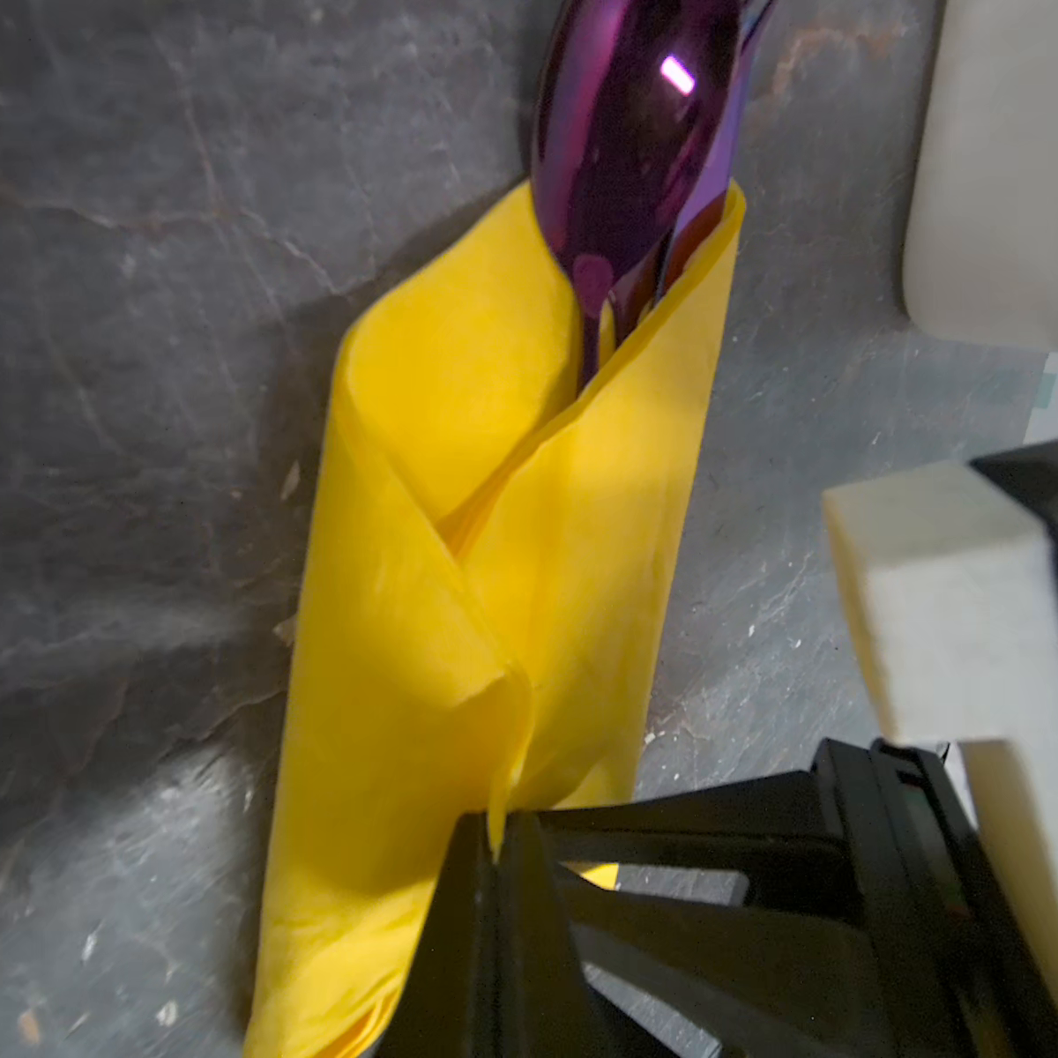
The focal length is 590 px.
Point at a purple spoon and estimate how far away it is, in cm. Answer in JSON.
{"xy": [635, 137], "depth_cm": 10.5}
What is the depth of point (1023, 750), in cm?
7.4
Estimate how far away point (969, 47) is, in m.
0.20
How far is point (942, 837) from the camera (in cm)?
12.1
